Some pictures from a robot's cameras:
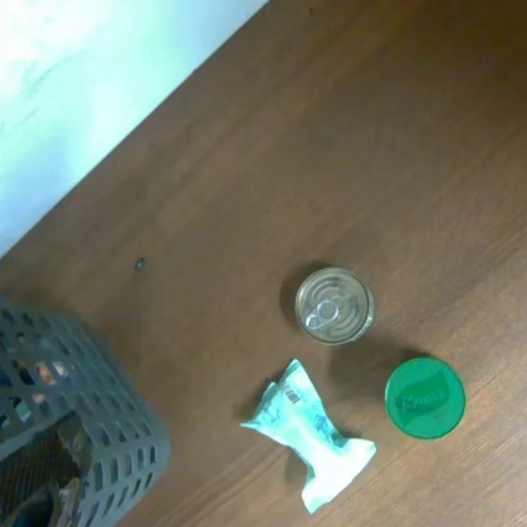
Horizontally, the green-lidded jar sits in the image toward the right.
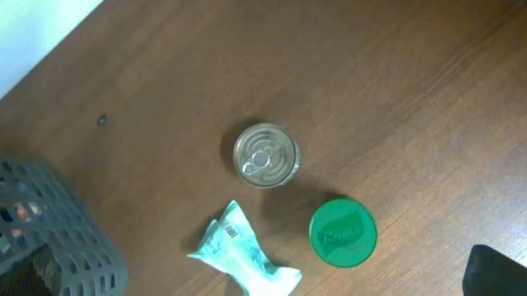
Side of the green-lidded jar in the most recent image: right.
